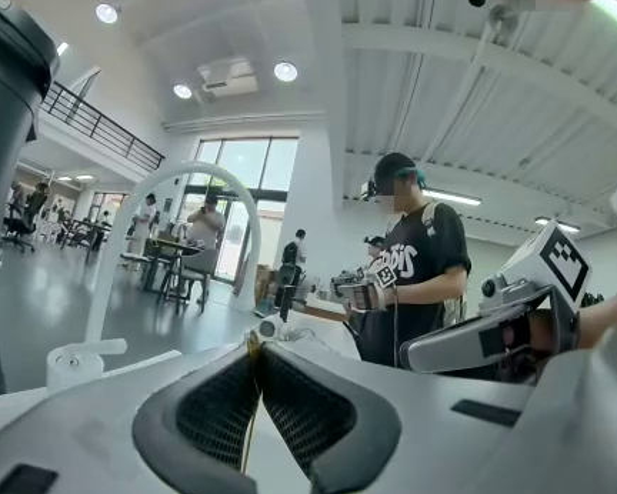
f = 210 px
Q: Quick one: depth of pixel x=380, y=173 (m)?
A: 0.782 m
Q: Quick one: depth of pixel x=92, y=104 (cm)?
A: 276.1 cm
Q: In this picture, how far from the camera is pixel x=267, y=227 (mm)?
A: 5034 mm
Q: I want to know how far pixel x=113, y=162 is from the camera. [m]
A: 3.765 m
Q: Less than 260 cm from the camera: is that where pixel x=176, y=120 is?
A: no
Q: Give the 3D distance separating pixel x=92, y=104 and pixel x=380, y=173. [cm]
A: 625.1 cm
